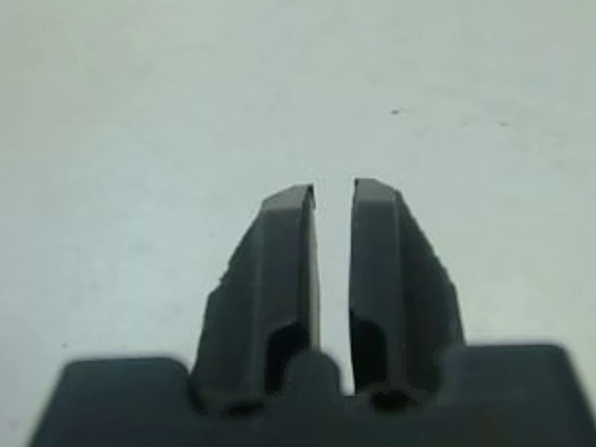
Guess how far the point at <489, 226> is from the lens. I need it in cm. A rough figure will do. approximately 16 cm
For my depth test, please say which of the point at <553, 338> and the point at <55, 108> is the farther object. the point at <55, 108>
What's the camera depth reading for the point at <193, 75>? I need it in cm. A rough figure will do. approximately 23 cm
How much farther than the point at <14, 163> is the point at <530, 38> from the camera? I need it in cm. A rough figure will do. approximately 4 cm
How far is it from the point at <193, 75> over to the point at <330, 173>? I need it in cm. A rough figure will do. approximately 8 cm
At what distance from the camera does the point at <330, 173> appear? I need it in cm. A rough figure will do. approximately 18 cm
